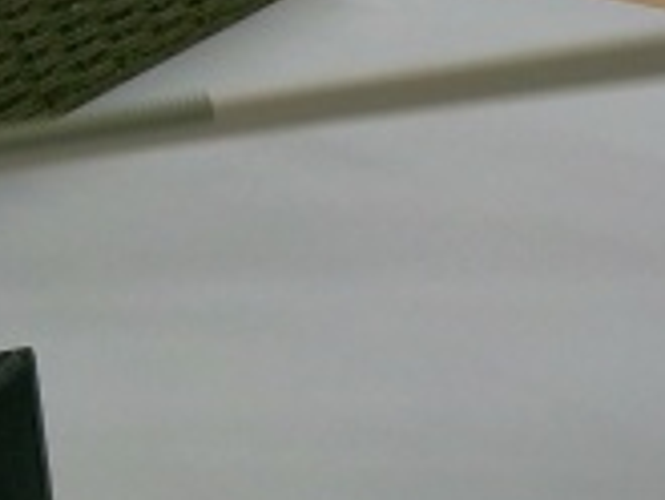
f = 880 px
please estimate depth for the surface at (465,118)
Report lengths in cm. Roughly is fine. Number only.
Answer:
41
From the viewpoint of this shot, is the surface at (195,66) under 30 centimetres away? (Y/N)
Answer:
N.
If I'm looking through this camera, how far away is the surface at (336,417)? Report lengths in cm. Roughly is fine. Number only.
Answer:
28
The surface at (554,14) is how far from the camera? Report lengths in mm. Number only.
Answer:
483
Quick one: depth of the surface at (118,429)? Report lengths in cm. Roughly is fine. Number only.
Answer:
29
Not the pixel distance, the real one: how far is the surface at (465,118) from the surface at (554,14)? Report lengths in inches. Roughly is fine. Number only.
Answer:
4
